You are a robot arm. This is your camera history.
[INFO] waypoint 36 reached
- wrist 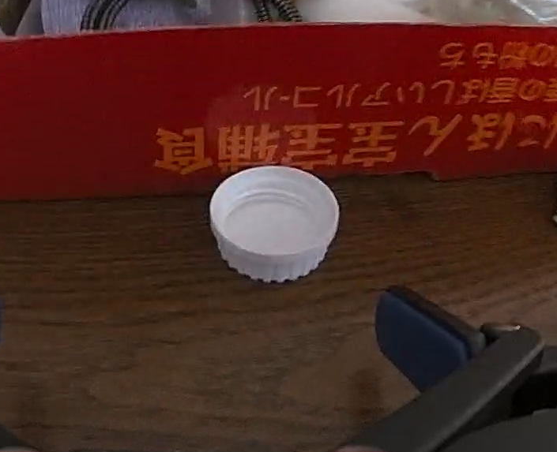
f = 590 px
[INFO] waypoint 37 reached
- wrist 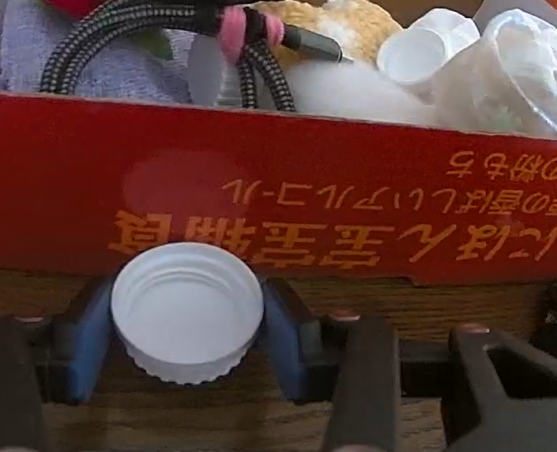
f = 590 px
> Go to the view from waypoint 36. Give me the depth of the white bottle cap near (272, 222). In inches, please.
7.5 inches
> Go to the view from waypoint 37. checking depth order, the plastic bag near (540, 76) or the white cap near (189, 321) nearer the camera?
the white cap
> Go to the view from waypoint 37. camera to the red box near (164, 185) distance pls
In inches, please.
6.3 inches
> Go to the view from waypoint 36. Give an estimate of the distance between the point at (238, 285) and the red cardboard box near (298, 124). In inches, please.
2.2 inches
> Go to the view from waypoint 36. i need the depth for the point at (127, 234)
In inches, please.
8.0 inches
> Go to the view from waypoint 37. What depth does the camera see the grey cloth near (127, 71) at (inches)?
8.0 inches
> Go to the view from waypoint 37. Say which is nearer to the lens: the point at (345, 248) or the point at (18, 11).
the point at (345, 248)
